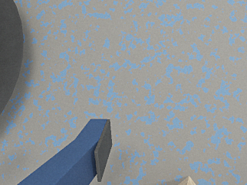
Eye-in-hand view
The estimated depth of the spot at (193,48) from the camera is 21.5 cm.
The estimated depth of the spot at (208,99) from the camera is 20.8 cm.
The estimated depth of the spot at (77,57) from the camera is 24.7 cm.
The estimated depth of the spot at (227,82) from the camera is 20.4 cm.
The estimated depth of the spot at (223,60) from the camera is 20.7 cm.
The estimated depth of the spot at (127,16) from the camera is 23.6 cm.
